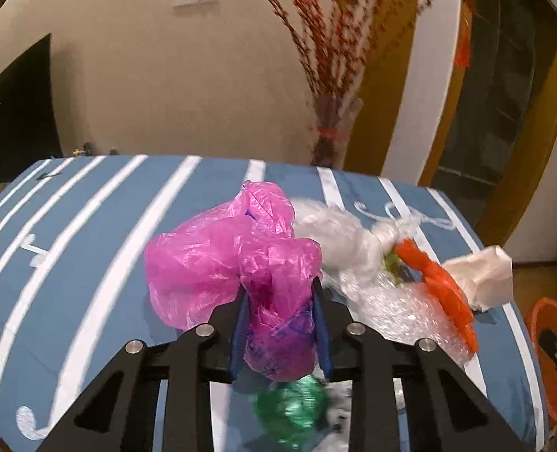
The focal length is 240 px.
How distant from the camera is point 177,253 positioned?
0.395 ft

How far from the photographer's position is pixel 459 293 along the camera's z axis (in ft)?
0.602

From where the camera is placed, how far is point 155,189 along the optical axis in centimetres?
34.9

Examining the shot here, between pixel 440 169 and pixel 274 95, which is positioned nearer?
pixel 274 95

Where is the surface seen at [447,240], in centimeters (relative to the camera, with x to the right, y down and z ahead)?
(28.1, 2.4, 32.4)

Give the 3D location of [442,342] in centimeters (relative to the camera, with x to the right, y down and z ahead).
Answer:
(13.9, 10.0, 14.9)

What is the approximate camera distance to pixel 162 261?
0.121 metres

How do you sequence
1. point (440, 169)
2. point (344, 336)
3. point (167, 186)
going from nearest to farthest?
point (344, 336) < point (167, 186) < point (440, 169)

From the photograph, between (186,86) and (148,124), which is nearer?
(186,86)

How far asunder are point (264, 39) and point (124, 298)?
0.792m

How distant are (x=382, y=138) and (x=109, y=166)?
86.1 cm

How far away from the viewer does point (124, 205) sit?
310 millimetres

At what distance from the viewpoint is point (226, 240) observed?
13.0 cm

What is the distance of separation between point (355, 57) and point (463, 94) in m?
1.000

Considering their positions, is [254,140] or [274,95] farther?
[254,140]

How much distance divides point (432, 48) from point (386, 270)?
86.8cm

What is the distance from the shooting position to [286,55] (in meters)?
0.633

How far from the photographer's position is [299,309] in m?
0.108

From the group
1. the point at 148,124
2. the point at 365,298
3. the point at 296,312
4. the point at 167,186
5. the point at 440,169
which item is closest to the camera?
the point at 296,312

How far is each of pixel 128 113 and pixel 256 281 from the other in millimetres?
992

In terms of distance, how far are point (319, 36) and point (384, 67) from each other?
0.431 meters

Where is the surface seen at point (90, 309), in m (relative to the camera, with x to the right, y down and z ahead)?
(-0.191, 0.085, 0.174)

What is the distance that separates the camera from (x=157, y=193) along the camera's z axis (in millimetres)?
342
